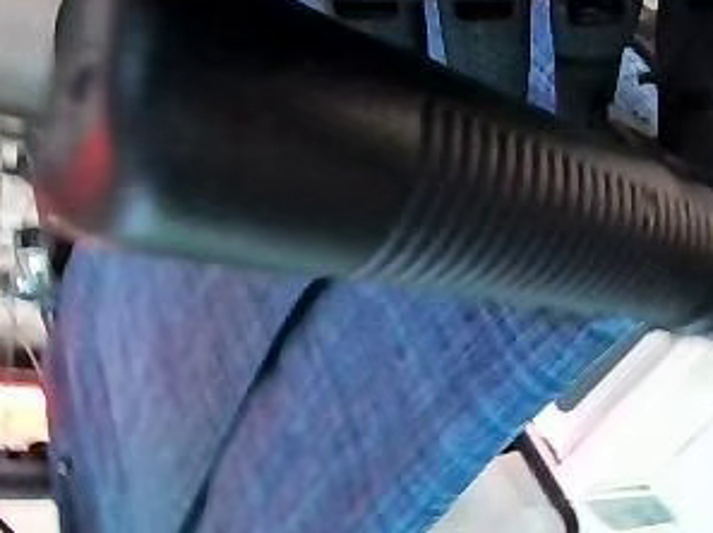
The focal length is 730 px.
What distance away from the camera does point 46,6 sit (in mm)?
798

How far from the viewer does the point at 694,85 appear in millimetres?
113

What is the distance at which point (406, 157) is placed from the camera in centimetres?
6.5

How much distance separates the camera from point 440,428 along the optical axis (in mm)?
200

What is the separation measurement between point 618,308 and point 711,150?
0.173 ft

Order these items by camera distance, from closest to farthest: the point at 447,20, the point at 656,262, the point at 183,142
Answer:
1. the point at 183,142
2. the point at 656,262
3. the point at 447,20

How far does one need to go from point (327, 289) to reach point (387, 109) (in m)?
0.188

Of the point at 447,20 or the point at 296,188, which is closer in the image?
the point at 296,188

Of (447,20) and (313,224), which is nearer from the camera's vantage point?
(313,224)

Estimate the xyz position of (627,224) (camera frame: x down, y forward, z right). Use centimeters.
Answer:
(-0.5, 7.5, 2.9)

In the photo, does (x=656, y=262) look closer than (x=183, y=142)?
No

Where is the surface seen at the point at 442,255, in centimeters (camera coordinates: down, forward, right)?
(-0.1, 6.9, 0.8)

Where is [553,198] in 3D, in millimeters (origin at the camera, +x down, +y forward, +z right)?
(-7, 70, 19)

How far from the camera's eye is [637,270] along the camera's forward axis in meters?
0.077

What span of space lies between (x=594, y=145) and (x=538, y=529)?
64.0 cm

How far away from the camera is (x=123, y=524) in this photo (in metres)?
0.416

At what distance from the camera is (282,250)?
0.064 meters

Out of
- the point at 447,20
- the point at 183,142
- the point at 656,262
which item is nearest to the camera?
the point at 183,142

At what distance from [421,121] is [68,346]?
0.525 meters

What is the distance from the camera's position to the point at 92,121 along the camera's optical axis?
2.19 inches

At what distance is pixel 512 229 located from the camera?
70 millimetres

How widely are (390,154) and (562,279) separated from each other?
2.3 centimetres

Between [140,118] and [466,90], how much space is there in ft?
0.099
